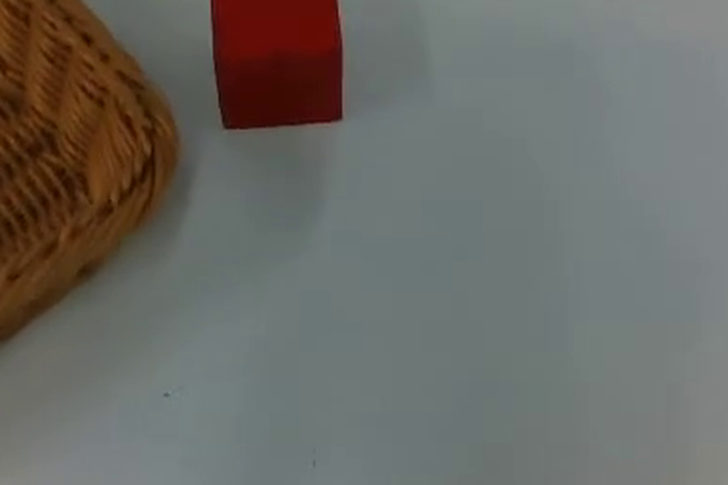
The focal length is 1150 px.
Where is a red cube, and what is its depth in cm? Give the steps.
Location: (276, 37)
Edges: (213, 42), (340, 33)
Apparent size = sqrt((340 - 213)^2 + (42 - 33)^2) = 127 px
Actual size ≈ 4.7 cm
Depth = focal length * actual size / apparent size = 1150 * 4.7 / 127 = 42.6 cm
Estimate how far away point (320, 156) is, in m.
0.46
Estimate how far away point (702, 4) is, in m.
0.49
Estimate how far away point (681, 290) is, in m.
0.43
